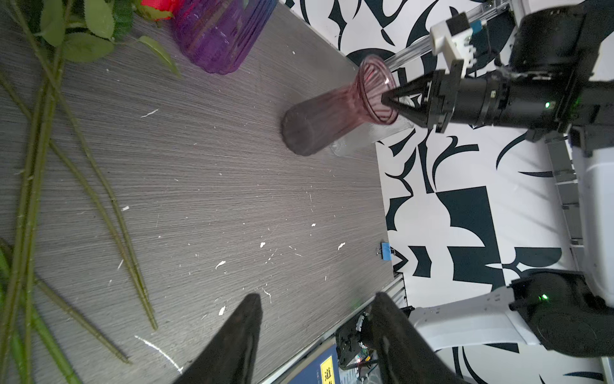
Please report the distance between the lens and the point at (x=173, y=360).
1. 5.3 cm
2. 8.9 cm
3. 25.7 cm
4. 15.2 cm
3
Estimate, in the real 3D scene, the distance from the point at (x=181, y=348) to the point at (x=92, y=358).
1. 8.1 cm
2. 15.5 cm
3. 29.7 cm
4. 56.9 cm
1
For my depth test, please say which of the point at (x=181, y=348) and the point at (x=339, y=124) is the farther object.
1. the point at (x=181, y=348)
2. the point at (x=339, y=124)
2
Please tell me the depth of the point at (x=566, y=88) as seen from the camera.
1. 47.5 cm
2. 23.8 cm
2
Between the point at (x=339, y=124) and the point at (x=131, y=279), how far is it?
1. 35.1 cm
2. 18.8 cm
1
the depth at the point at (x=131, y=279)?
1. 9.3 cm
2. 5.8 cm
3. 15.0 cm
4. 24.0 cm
4
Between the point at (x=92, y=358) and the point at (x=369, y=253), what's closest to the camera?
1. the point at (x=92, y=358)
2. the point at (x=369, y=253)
1
